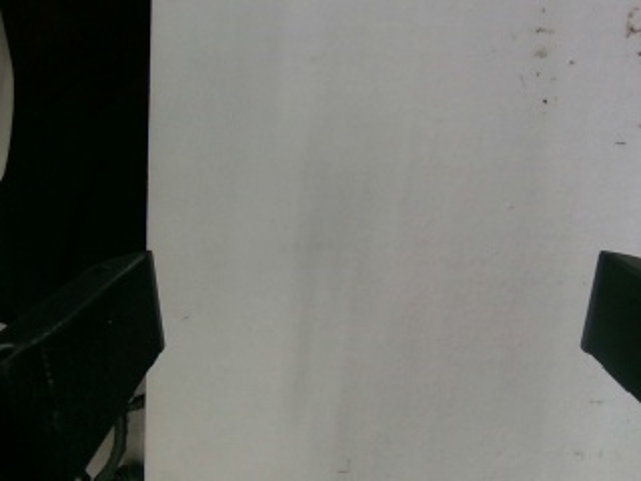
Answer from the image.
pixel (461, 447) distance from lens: 212 mm
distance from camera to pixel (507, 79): 201 mm
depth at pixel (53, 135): 288 mm
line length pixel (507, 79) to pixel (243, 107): 125 mm
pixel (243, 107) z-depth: 205 mm
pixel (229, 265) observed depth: 209 mm
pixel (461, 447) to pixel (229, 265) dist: 145 mm
